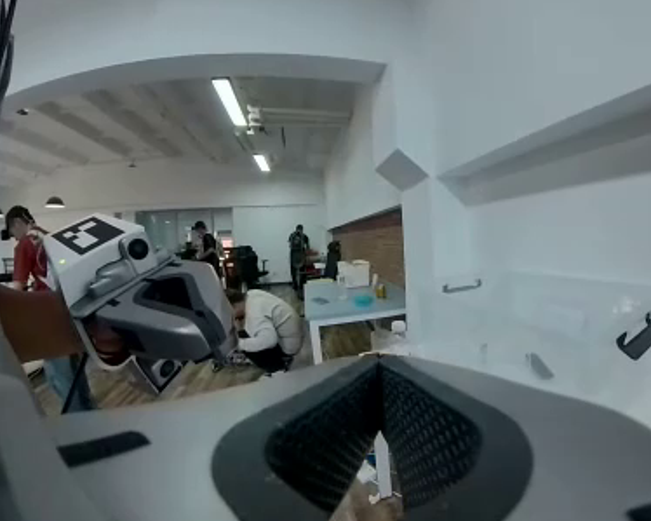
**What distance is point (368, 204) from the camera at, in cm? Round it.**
256 cm

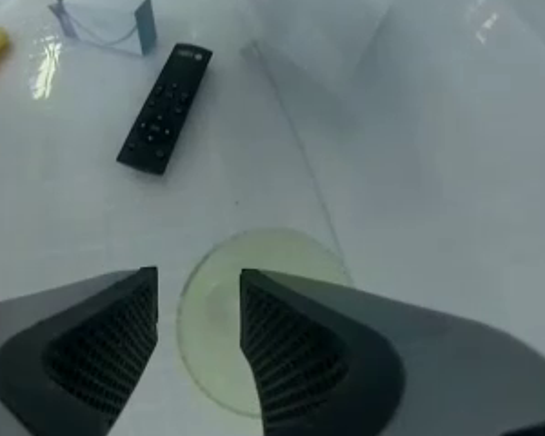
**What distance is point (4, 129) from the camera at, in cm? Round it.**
18 cm

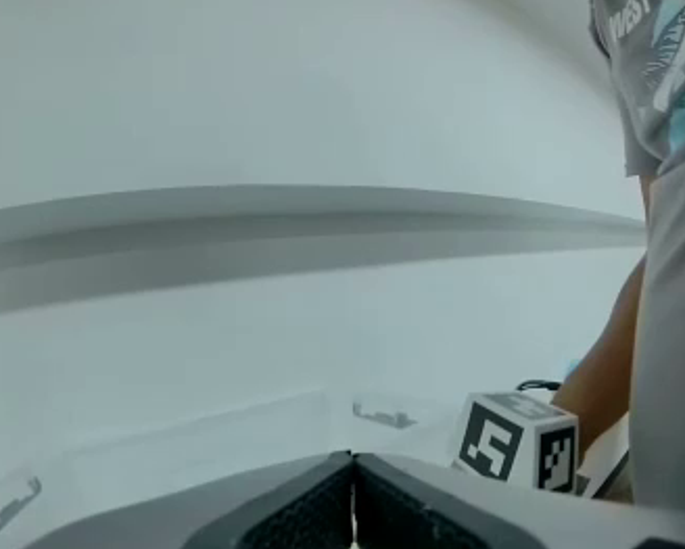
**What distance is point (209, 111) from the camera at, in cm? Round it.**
57 cm

